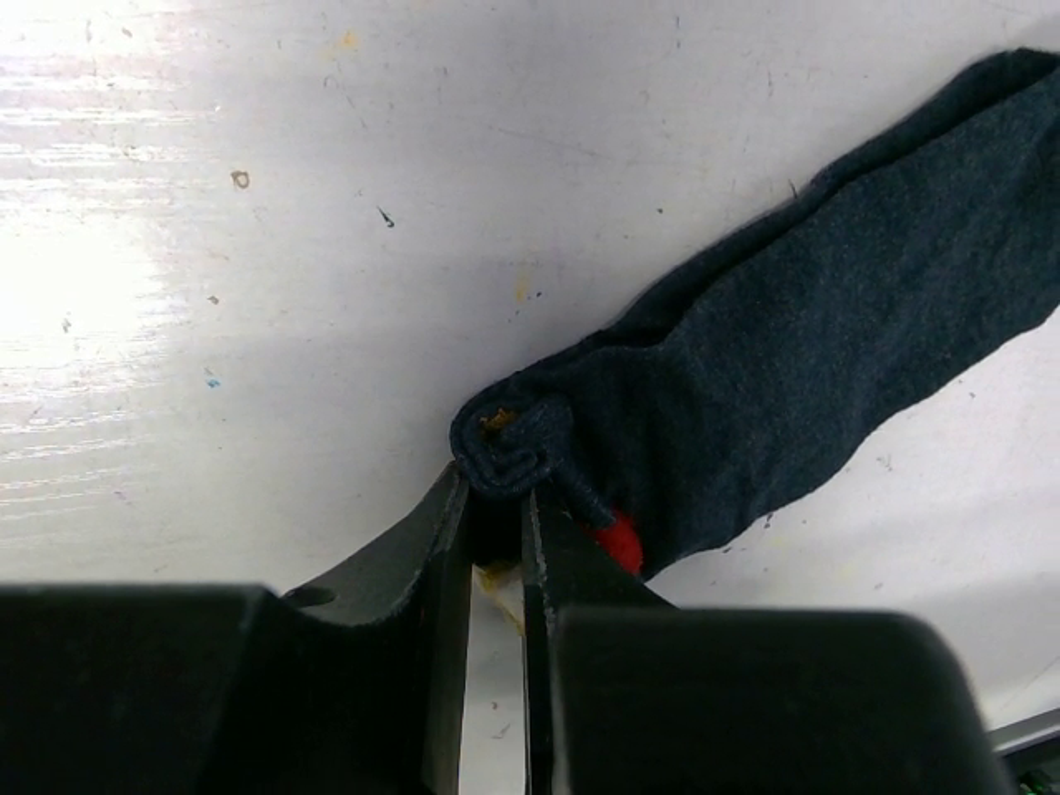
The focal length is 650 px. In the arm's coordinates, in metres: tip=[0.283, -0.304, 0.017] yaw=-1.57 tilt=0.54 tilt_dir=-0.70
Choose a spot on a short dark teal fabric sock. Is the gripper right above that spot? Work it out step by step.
Short dark teal fabric sock: at (708, 409)
Spot straight below the gripper: (501, 478)
Gap right in the picture ≈ 0.050 m
Gap up in the picture ≈ 0.012 m
Picture right, in the arm's axes = (cos(yaw), sin(yaw)) = (cos(-1.57), sin(-1.57)) = (0.001, -1.000)
Picture up, in the arm's axes = (-sin(yaw), cos(yaw)) = (1.000, 0.001)
Move = gap right × picture right + gap up × picture up = 0.050 × (0.001, -1.000) + 0.012 × (1.000, 0.001) = (0.012, -0.050) m
Target = tip + move = (0.283, -0.304) + (0.012, -0.050) = (0.295, -0.354) m
Distance to move = √(0.012² + (-0.050)²) = 0.051 m
Lined up (within 0.02 m)? 0.051 ≥ 0.02, so no
